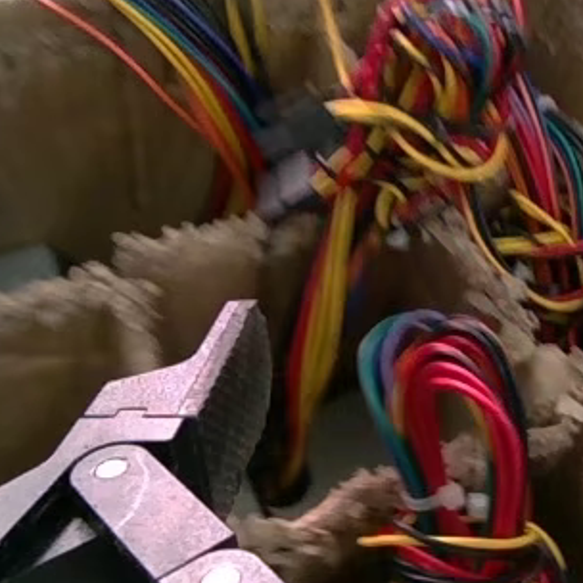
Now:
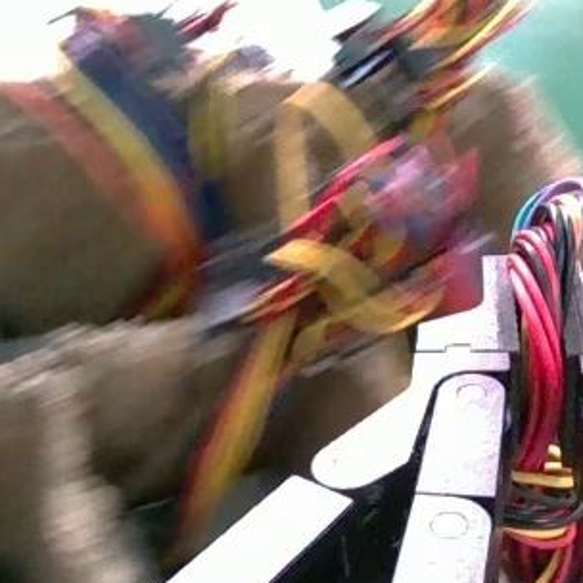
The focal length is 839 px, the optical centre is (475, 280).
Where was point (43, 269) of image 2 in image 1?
[105, 208]
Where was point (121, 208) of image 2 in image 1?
[171, 128]
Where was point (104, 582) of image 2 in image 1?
hidden
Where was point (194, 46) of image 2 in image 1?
out of view
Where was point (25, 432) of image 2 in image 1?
[103, 349]
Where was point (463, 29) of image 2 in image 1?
out of view
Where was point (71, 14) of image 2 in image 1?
out of view
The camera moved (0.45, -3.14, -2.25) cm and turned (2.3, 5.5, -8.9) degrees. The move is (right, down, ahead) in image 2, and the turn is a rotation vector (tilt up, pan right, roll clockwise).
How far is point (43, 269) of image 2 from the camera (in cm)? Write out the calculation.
Same point in image 1: (105, 208)
Lens distortion: small
Corrected for the turn = (105, 208) rotated by (-2.3, -5.5, 8.9) degrees = (20, 174)
Disparity in y = 174 - 269 = -95 px
Pixels from centre = 174 - 280 = -106 px
Depth = (focal length * move down - pixels from centre * move ahead) / disparity = (839 * (-3.14) - (-106) * (-2.25)) / (-95) = (-2634.46 - 238.5) / (-95) = -2872.96 / (-95) = 30.2 cm
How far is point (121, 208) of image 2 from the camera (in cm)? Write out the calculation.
Same point in image 1: (171, 128)
Lens distortion: small
Corrected for the turn = (171, 128) rotated by (-2.3, -5.5, 8.9) degrees = (105, 104)
Disparity in y = 104 - 208 = -104 px
Pixels from centre = 104 - 280 = -176 px
Depth = (focal length * move down - pixels from centre * move ahead) / disparity = (839 * (-3.14) - (-176) * (-2.25)) / (-104) = (-2634.46 - 396) / (-104) = -3030.46 / (-104) = 29.1 cm
